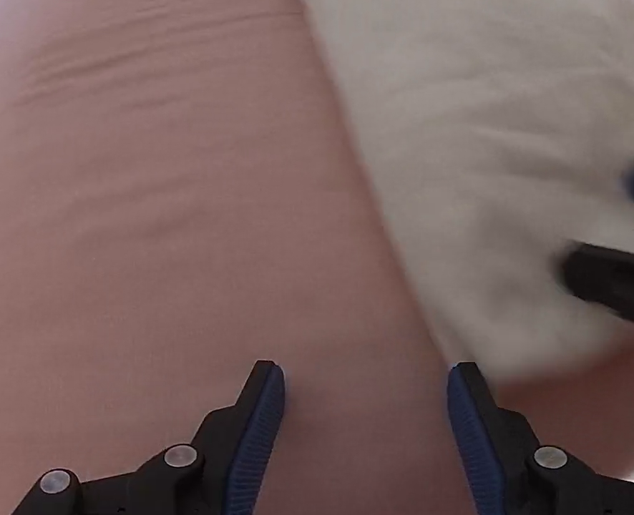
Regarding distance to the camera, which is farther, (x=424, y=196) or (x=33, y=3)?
(x=33, y=3)

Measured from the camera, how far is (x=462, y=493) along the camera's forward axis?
0.111 metres

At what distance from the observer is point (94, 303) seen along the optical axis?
0.458 ft

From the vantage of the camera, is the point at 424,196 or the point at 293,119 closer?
the point at 424,196

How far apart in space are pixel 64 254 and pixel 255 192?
0.078 meters

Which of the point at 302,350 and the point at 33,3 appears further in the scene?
the point at 33,3

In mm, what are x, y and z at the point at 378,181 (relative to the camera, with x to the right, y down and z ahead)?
(21, -26, 150)

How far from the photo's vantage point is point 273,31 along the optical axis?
0.663 feet

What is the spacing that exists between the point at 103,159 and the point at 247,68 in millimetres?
77

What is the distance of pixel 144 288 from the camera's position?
0.142 metres

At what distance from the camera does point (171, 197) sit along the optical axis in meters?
0.158

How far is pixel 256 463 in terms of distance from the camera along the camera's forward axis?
0.086 m

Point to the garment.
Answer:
(515, 75)

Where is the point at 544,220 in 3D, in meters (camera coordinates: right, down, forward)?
(0.075, -0.012, 0.132)

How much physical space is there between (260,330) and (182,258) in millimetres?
38

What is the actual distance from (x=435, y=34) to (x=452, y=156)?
0.185 ft

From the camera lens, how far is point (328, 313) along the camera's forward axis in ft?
0.447

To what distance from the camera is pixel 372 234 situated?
0.485 feet
